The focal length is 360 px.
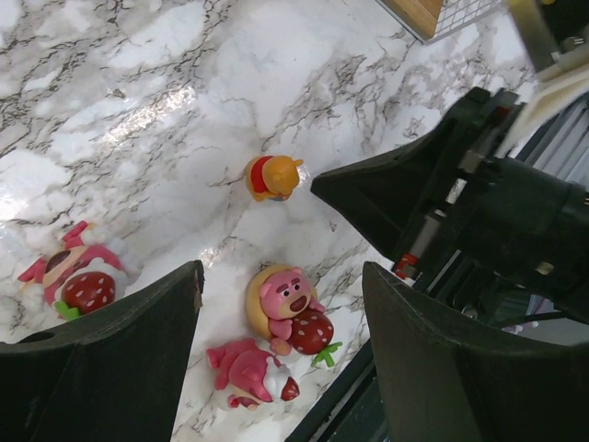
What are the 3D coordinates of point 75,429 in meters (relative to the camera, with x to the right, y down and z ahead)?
(-0.042, 0.039, 0.068)

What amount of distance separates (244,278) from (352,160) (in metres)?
0.138

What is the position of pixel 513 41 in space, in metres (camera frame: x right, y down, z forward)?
(0.269, -0.228, 0.443)

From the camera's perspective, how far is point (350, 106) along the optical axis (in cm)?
31.2

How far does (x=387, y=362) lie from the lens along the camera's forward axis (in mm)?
111

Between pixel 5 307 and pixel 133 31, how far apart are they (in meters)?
0.176

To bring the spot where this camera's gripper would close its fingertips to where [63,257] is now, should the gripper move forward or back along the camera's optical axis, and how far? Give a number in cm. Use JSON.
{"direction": "forward", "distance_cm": 2.1}

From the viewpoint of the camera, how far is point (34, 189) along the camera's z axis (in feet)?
0.651

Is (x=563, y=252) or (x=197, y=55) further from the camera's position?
(x=197, y=55)

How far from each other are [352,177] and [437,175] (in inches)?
2.44

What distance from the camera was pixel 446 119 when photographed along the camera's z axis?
0.166 meters

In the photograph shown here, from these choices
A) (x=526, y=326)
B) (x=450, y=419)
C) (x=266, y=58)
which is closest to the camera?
(x=450, y=419)

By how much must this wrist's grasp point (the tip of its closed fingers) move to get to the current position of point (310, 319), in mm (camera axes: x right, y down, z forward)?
(16, 45, 93)

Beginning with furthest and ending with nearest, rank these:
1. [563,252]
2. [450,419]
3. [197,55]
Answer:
1. [197,55]
2. [563,252]
3. [450,419]

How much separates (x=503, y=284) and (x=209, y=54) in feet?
1.321

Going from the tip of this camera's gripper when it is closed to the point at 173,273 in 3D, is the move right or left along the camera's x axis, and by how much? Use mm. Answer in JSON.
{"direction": "left", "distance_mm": 38}

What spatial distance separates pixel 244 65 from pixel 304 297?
171 millimetres

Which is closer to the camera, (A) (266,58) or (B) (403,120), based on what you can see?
(A) (266,58)

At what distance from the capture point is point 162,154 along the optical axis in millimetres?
233

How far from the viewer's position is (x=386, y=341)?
113 mm

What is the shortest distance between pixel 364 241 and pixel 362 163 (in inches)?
4.30

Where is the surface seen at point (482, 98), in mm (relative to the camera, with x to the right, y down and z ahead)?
(93, -64, 179)

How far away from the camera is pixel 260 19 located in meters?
0.266

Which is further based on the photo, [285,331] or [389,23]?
[389,23]

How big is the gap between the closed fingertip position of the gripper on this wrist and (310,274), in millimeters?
150

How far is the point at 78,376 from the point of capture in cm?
6.7

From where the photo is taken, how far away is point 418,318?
8.7 cm
